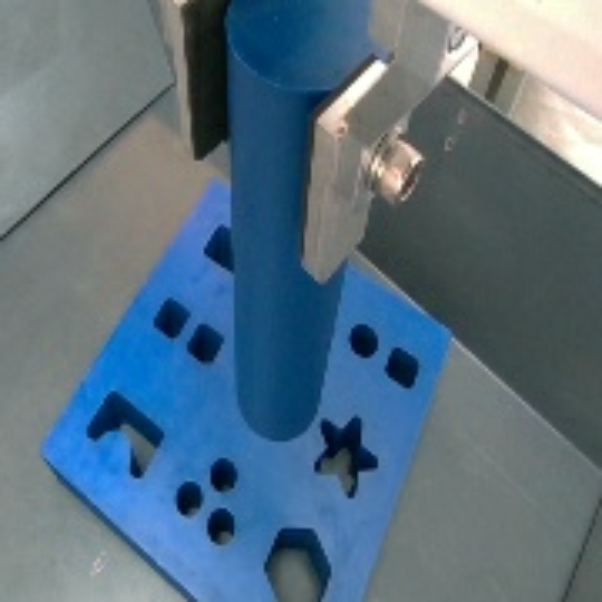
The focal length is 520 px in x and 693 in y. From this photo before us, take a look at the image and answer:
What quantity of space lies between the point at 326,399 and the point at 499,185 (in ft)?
0.586

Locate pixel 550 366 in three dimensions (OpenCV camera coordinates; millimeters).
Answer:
(199, 39, 442)

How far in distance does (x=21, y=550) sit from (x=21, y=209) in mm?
245

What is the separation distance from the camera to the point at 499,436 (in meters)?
0.454

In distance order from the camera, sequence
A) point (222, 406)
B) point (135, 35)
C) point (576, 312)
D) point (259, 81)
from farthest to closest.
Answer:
point (135, 35), point (576, 312), point (222, 406), point (259, 81)

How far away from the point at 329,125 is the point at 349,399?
301 millimetres

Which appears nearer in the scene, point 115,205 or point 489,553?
point 489,553

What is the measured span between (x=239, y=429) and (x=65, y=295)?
0.671 ft

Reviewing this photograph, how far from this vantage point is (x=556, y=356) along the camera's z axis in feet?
1.424

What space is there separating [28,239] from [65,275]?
2.09 inches

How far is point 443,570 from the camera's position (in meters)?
0.406

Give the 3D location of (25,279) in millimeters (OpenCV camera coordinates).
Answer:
(-259, -15, 463)

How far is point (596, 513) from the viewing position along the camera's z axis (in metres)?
0.436

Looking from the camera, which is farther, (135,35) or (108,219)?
(135,35)

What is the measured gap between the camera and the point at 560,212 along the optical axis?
0.389 metres

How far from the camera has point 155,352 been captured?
39.5cm

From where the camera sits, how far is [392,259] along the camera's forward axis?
1.629ft

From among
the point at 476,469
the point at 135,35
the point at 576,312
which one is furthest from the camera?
the point at 135,35

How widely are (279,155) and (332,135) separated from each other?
1.02 inches

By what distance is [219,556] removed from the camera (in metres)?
0.343

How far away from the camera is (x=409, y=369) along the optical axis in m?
0.428

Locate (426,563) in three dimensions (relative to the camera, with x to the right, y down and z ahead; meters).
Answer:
(0.093, 0.148, 0.406)

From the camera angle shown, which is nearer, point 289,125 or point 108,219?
point 289,125
